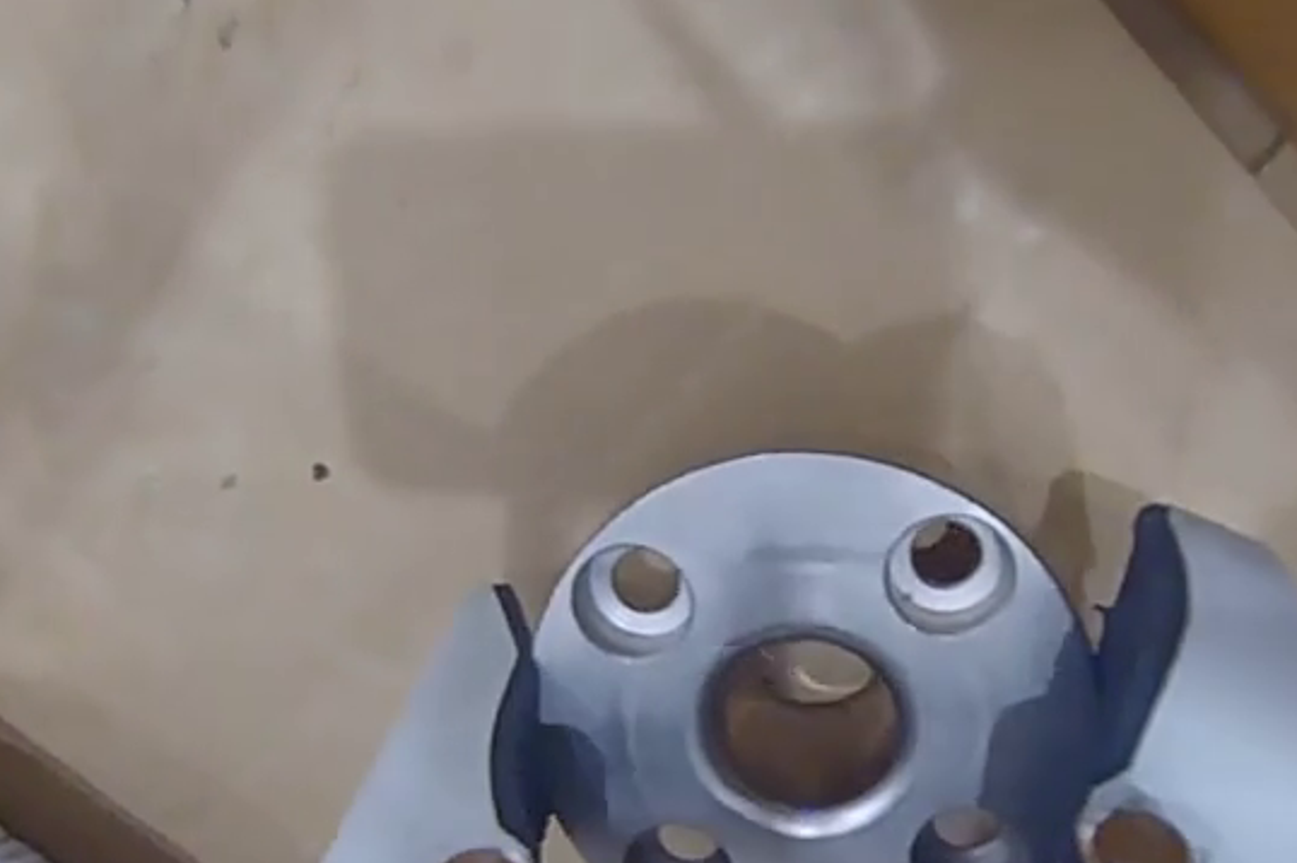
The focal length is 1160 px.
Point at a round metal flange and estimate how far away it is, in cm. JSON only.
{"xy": [828, 702], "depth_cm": 12.0}
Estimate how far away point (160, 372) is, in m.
0.13
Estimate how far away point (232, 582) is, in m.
0.14
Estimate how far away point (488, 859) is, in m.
0.09
